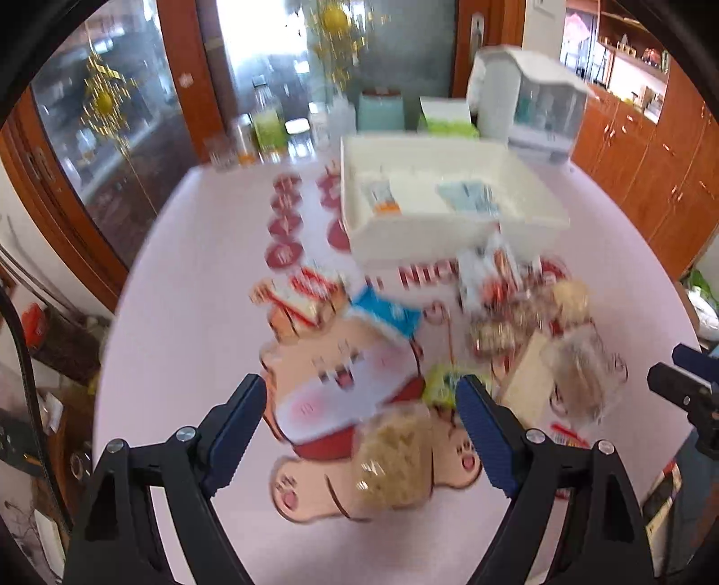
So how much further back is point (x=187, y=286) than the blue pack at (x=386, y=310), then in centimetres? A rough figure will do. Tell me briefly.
Roughly 6 centimetres farther from the camera.
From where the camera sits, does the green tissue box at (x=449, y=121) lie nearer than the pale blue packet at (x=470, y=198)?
No
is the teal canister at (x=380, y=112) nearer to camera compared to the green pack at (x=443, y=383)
No
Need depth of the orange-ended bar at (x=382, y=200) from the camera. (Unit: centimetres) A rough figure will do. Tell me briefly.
Somewhere near 42 centimetres.
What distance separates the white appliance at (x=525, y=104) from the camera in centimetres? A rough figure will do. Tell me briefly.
40 centimetres or so.
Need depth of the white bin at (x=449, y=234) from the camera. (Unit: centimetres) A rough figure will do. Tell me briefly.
Estimated at 30 centimetres.
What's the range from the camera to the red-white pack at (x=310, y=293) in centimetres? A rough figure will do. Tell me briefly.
Somewhere near 31 centimetres.
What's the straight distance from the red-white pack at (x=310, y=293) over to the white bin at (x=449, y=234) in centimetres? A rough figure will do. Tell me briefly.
Looks like 18 centimetres.
